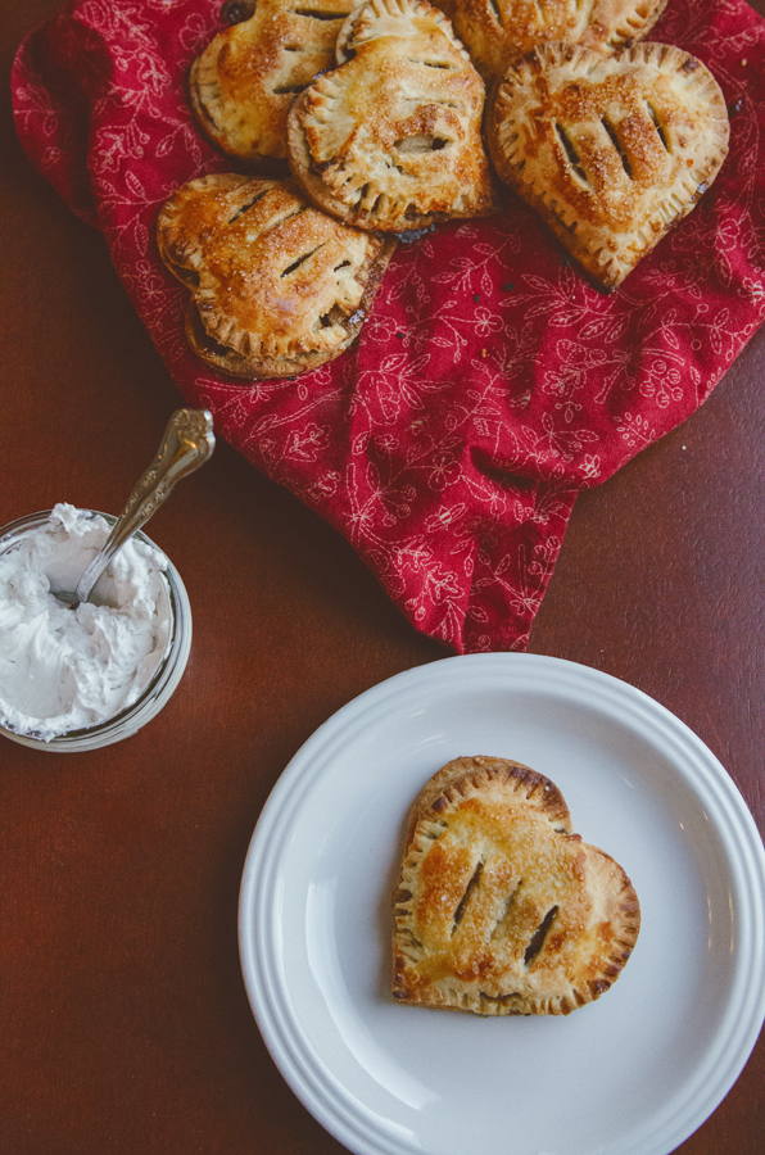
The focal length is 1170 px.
Width-wise, the golden brown hand pie @ (506, 898) comes in at 9.4 centimeters.
The straight-line distance between the golden brown hand pie @ (506, 898) and the silver spoon @ (152, 489) is 18.3 centimeters.
